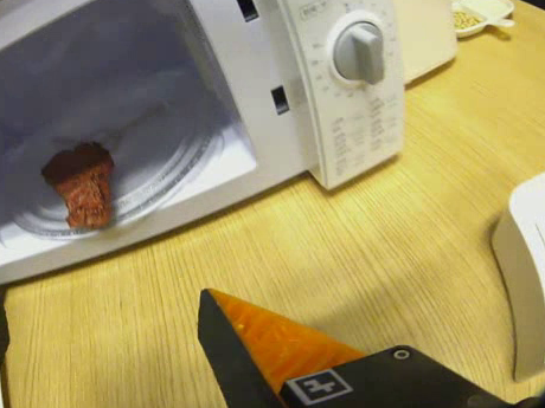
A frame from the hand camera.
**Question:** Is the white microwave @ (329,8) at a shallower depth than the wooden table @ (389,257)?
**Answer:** yes

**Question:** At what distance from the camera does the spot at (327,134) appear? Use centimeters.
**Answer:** about 25.6 centimeters

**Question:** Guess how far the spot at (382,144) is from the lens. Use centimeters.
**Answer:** about 29.0 centimeters

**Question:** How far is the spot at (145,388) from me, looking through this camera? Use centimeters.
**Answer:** about 23.4 centimeters

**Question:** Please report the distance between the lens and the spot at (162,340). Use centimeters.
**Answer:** about 25.7 centimeters

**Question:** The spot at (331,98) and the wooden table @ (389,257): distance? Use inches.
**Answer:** about 5.2 inches

